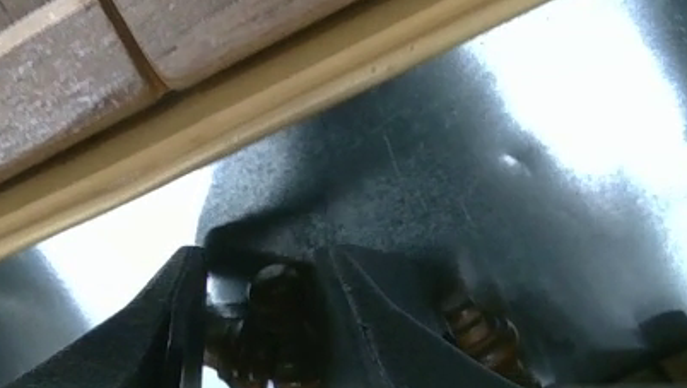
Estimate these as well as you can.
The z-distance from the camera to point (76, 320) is 16.3 cm.
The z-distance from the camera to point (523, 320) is 15.9 cm.
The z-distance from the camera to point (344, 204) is 15.0 cm.
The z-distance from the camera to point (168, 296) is 10.9 cm.
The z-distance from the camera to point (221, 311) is 15.5 cm.
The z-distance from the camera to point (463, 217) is 15.0 cm.
